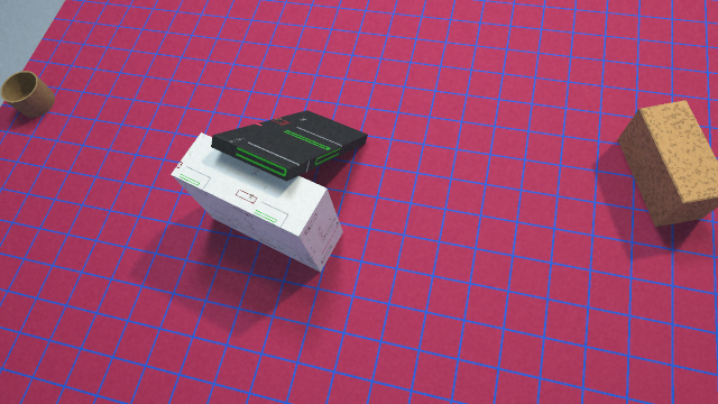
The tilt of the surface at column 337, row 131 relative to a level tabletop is 46°.
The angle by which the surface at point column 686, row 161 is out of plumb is 90°.
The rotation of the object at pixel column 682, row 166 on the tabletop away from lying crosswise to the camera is 81°.
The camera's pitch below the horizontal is 65°.
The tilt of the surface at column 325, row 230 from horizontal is 90°.
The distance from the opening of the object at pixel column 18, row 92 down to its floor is 18 mm.
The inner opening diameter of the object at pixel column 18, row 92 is 27 mm.
